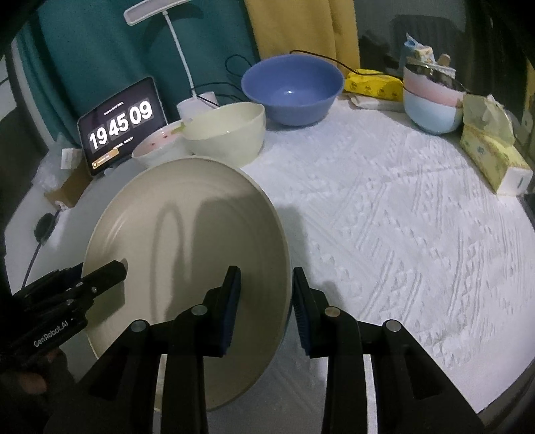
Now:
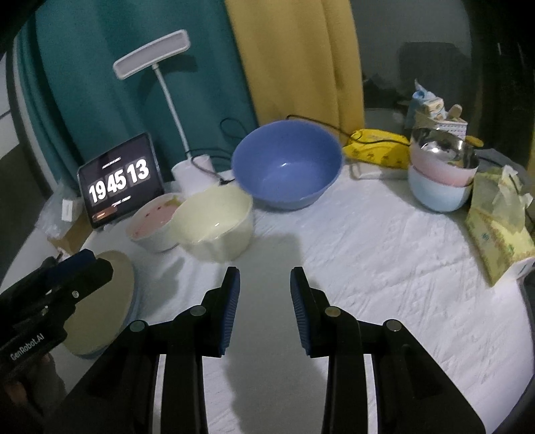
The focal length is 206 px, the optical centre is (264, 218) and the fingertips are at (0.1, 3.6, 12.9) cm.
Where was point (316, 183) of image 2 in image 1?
[320, 98]
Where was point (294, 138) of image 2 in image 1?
[297, 67]
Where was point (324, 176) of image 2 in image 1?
[327, 93]
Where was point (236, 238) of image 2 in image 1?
[249, 136]
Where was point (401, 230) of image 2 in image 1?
[403, 141]
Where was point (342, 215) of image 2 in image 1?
[346, 130]
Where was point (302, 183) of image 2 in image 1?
[307, 99]
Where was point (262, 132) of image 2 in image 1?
[268, 63]
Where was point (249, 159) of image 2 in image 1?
[257, 83]
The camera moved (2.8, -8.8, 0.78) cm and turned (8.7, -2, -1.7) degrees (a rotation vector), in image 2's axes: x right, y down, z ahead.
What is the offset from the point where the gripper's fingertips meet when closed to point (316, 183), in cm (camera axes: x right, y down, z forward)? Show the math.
In image 1: (320, 98)
Lens distortion: too large to triangulate
Estimated depth: about 31.5 cm
Right of the camera: about 8.1 cm
Down from the camera: about -5.4 cm
Offset = (right, down, depth) - fingertips = (8.1, -5.4, 31.5) - (0.1, 3.6, 12.9) = (8.0, -9.0, 18.6) cm
Between the fingers? no
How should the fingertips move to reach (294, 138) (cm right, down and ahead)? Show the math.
In image 1: (297, 67)
Lens distortion: too large to triangulate
Estimated depth: about 32.8 cm
Right of the camera: about 5.1 cm
Down from the camera: about -13.5 cm
Offset = (right, down, depth) - fingertips = (5.1, -13.5, 32.8) - (0.1, 3.6, 12.9) = (5.0, -17.1, 19.9) cm
Between the fingers? no
